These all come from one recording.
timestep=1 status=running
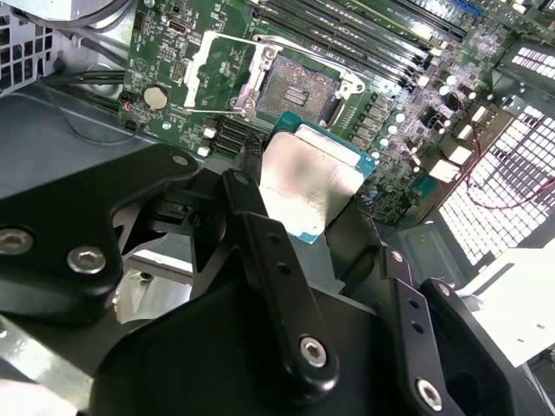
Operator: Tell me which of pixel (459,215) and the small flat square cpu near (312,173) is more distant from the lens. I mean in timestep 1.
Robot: pixel (459,215)
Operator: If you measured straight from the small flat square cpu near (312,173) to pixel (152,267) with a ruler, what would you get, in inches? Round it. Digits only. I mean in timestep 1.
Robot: 5
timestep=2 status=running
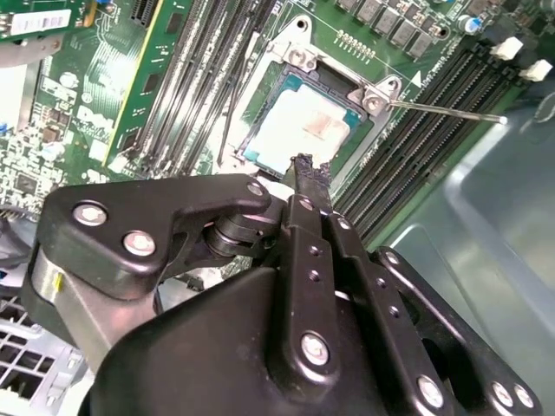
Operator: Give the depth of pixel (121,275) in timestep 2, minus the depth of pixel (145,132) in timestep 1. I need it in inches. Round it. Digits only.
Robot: -10
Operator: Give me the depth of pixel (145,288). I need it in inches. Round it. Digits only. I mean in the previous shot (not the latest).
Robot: 16
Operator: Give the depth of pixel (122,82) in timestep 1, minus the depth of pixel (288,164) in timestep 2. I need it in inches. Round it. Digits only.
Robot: 4
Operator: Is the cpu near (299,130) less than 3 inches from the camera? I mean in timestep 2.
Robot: No
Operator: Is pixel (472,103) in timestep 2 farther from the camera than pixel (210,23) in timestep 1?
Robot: No
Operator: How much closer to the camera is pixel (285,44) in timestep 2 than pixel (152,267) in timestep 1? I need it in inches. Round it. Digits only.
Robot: 2
